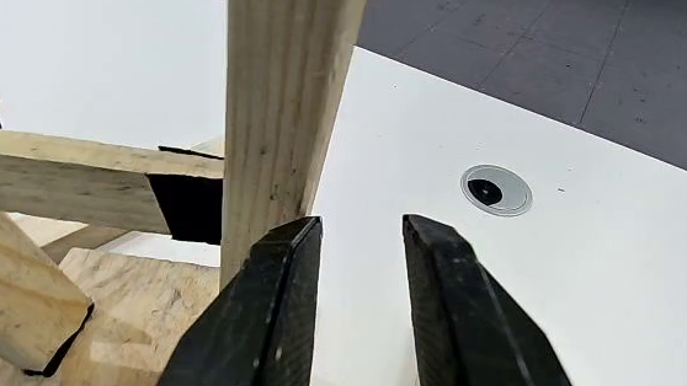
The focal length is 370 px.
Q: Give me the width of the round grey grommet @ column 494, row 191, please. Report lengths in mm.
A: approximately 59 millimetres
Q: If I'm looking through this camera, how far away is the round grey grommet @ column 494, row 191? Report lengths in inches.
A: approximately 12.2 inches
